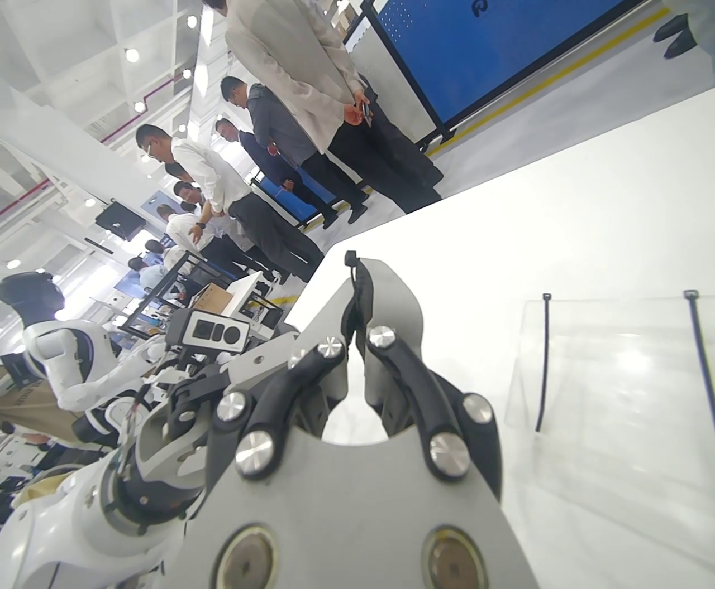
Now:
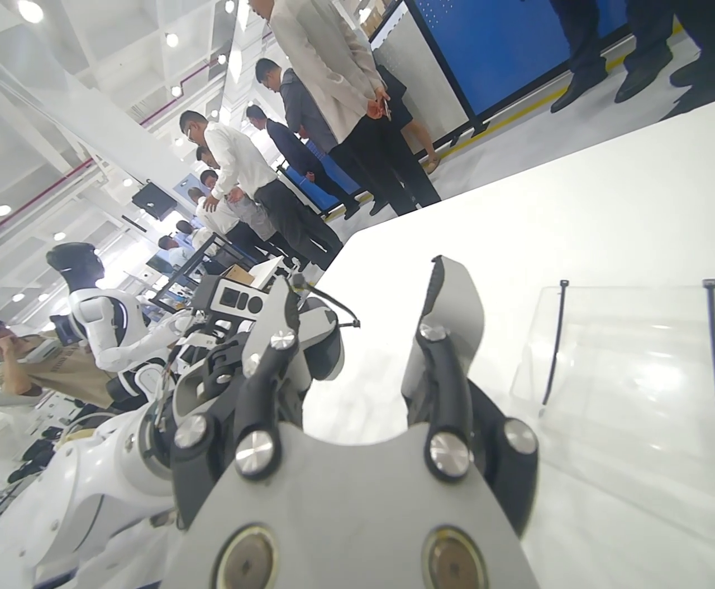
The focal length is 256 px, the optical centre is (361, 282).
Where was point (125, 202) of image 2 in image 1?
[88, 223]
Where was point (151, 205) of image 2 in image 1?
[117, 225]
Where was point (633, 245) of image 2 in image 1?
[609, 253]
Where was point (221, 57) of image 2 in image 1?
[186, 71]
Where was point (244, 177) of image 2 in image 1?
[217, 192]
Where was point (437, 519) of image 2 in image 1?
on the gripper
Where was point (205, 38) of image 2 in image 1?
[168, 53]
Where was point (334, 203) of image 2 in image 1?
[312, 213]
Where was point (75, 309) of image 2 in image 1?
[30, 345]
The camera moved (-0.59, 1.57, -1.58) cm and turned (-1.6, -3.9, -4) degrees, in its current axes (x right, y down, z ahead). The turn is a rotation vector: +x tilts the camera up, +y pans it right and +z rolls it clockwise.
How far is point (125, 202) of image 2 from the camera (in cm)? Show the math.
In image 1: (88, 223)
Lens distortion: too large to triangulate
Depth: about 366.1 cm
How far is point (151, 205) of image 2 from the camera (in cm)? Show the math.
In image 1: (117, 225)
Lens distortion: too large to triangulate
Depth: about 340.0 cm
